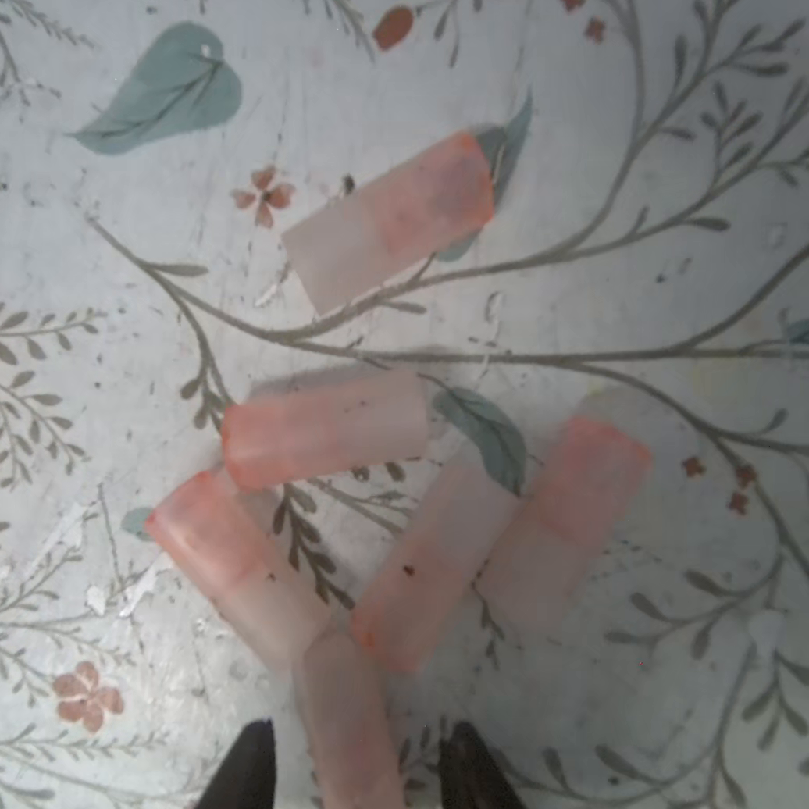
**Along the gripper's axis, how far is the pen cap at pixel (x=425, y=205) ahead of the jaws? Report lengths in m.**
0.036 m

